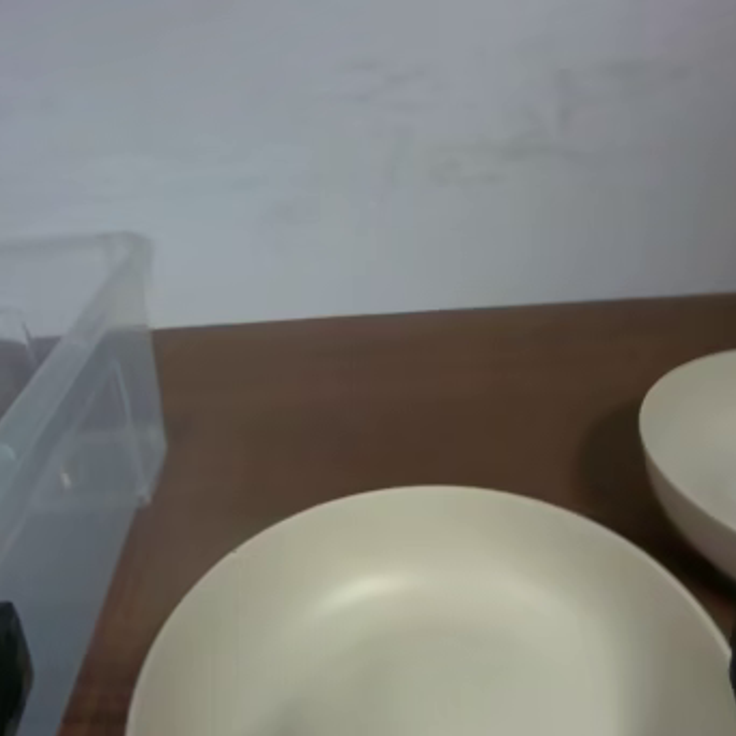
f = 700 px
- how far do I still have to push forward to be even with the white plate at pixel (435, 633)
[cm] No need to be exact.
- The forward distance from the fingertips along the approach axis to the white plate at pixel (435, 633) is 17 cm.
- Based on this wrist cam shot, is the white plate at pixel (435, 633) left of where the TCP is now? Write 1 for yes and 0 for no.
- 0
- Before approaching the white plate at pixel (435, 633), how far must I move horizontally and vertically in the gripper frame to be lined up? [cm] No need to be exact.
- The sideways and vertical offset from the gripper's axis to the white plate at pixel (435, 633) is 3 cm to the right and 16 cm down.
